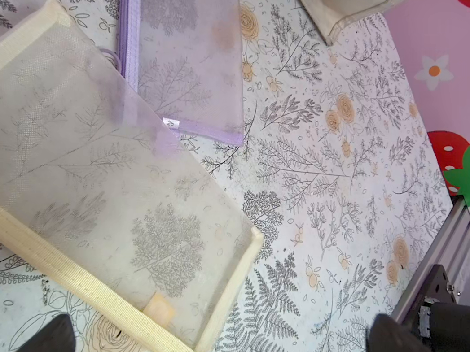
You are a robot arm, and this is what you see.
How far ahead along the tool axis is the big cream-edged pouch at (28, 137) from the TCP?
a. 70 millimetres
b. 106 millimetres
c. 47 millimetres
b.
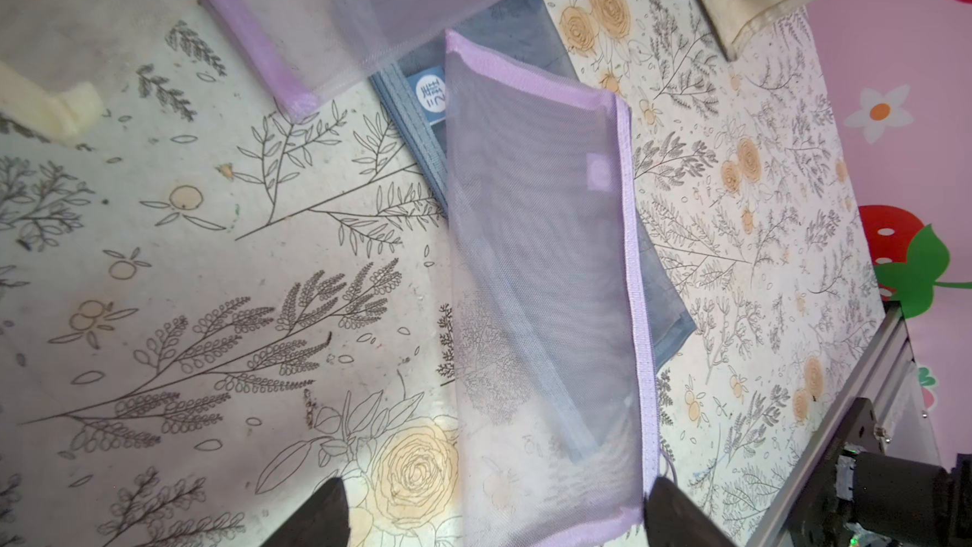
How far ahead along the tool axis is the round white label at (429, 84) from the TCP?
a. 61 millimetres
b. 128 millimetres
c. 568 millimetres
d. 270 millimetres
b.
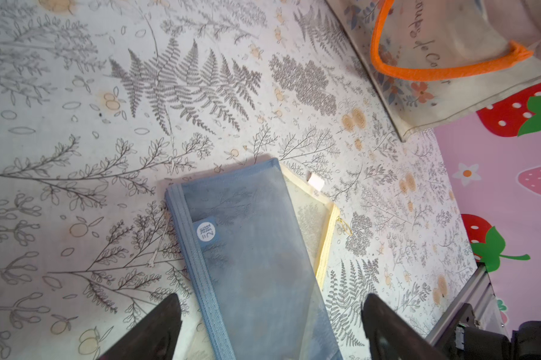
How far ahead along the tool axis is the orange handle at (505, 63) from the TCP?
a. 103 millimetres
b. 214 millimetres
b.
